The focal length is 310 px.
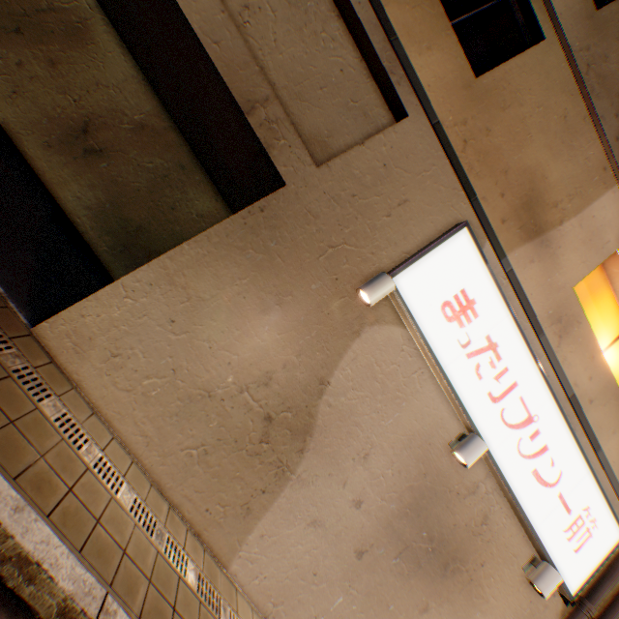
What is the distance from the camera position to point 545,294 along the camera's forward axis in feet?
16.9

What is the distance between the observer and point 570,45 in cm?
520

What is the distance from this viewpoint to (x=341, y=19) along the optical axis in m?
4.43

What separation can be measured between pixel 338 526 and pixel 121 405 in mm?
3231

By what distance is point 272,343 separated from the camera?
3.95 meters

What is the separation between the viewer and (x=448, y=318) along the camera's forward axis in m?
4.36

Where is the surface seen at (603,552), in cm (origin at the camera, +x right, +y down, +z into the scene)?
(498, 413, 525)

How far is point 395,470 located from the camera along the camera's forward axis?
4.44 meters

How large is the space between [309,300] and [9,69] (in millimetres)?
8831

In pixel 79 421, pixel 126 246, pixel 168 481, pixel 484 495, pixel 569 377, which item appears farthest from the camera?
pixel 126 246

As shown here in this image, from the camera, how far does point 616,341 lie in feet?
21.1

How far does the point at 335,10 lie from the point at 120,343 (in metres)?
5.34

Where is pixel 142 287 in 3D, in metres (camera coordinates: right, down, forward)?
(-1.91, -0.25, 3.54)

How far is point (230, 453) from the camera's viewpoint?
3.83 metres

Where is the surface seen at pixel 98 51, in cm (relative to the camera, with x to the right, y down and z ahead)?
(-496, -604, 726)

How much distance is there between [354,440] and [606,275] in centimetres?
629

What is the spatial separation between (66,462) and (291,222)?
331 centimetres

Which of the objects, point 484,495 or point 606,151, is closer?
point 484,495

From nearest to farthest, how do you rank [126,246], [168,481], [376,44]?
[168,481] → [376,44] → [126,246]

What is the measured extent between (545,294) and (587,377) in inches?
69.2

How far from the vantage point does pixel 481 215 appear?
477 centimetres

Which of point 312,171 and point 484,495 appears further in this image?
point 484,495

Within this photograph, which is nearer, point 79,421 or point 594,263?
point 79,421
